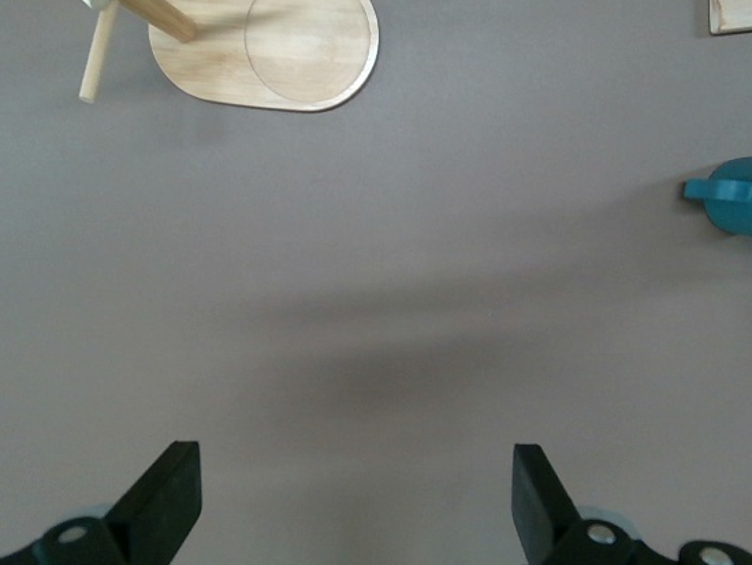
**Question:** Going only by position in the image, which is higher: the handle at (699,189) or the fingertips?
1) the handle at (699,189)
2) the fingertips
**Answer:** 1)

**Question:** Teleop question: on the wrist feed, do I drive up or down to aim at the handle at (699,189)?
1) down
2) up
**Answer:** 2)

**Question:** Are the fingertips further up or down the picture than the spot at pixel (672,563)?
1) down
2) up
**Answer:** 2)

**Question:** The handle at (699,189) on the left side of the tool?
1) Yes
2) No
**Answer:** 2)

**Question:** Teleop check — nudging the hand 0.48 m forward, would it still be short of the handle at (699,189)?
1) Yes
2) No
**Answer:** 2)

